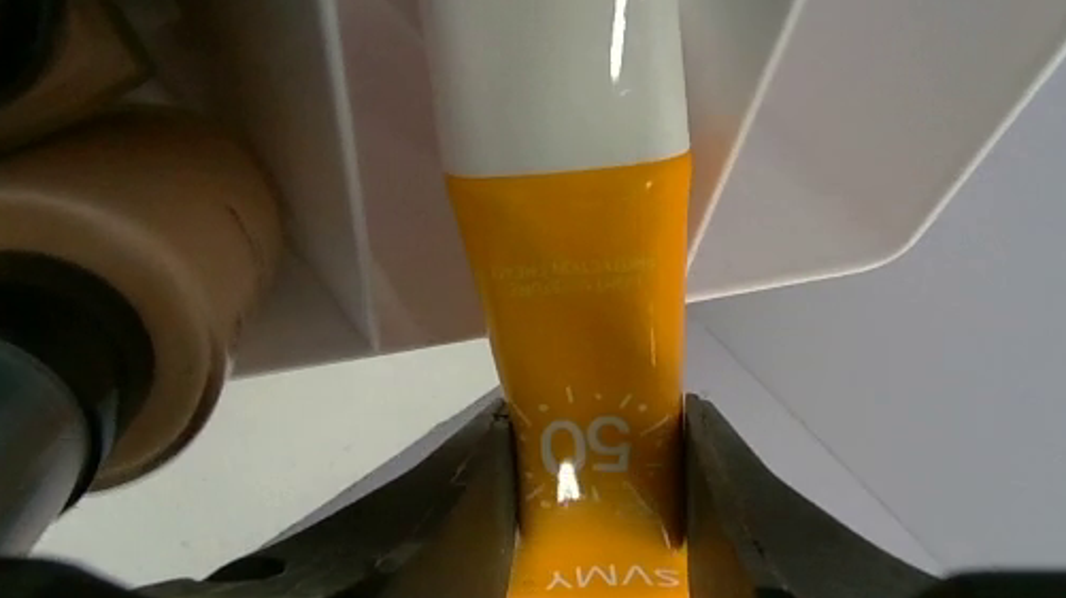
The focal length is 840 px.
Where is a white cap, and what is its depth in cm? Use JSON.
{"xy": [558, 52], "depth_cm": 10.4}
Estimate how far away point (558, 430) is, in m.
0.123
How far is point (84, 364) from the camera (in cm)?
7.9
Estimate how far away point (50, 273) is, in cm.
8.2
